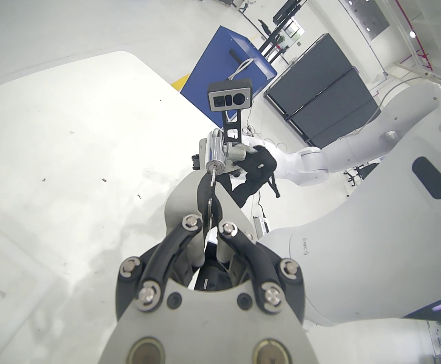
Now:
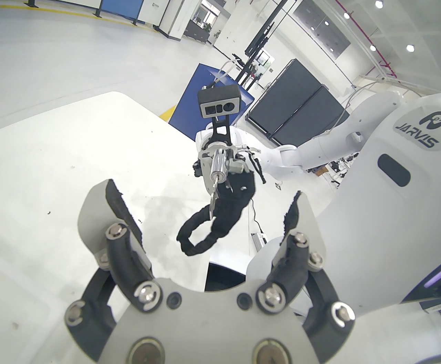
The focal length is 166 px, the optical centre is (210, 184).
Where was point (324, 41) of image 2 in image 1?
[361, 19]
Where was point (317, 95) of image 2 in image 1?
[345, 77]
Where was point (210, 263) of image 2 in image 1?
[209, 242]
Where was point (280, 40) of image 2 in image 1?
[313, 11]
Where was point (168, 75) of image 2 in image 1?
[185, 38]
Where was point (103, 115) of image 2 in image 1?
[108, 77]
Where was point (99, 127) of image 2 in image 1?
[102, 89]
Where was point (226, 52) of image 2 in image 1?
[251, 17]
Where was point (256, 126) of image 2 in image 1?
[274, 105]
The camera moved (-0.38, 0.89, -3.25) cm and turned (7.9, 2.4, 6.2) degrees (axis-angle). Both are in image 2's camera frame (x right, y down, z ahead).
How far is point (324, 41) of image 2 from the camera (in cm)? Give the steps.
Same point in image 1: (361, 19)
Lens distortion: too large to triangulate
Depth by eye ≈ 447.2 cm
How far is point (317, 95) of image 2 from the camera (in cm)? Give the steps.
Same point in image 1: (345, 77)
Lens distortion: too large to triangulate
Depth by eye ≈ 317.4 cm
